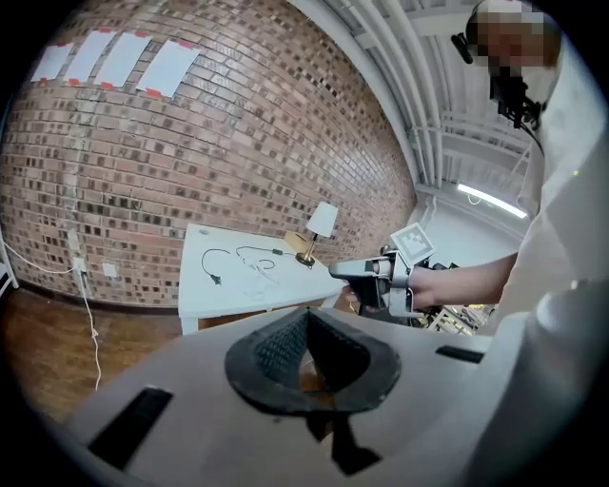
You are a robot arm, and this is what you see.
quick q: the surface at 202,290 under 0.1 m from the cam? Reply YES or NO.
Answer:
NO
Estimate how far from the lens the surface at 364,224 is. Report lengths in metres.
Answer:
1.830 m
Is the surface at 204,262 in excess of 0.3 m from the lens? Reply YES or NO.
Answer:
YES
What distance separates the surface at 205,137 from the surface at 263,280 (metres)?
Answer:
0.751 m
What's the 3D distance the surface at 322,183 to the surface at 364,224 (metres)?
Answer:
1.003 m
